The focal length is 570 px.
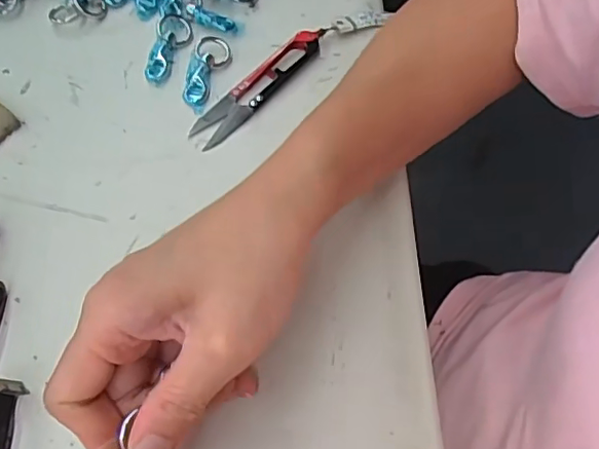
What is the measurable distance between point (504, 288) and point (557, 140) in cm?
11.3

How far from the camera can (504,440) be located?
309 millimetres

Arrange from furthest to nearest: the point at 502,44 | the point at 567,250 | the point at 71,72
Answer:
the point at 567,250, the point at 71,72, the point at 502,44

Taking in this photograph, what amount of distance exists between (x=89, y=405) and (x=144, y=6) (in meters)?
0.28

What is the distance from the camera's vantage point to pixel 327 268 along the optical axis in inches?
11.37

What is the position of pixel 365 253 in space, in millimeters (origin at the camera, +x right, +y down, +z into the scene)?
(34, 15, 299)

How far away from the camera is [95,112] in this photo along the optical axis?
345 millimetres

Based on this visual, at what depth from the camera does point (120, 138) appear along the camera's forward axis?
1.103 ft

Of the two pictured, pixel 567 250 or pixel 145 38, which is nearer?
pixel 145 38

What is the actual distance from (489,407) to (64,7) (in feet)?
1.22

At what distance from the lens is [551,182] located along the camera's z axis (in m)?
0.44

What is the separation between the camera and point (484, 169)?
1.455 ft

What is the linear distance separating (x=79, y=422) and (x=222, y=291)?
0.251ft

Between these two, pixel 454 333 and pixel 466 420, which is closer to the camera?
pixel 466 420

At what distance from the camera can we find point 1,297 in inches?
10.93

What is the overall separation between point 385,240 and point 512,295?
5.53 inches

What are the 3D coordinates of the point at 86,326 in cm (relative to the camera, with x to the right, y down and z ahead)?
(-7.9, 3.8, 21.0)

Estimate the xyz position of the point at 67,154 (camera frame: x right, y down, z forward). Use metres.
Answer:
(-0.136, -0.041, 0.329)

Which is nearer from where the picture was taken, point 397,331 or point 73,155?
point 397,331

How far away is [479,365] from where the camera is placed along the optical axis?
1.182 feet

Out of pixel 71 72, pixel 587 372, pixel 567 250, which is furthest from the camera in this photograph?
pixel 567 250

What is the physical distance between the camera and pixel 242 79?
35.5 cm

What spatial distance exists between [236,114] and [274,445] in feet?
0.61
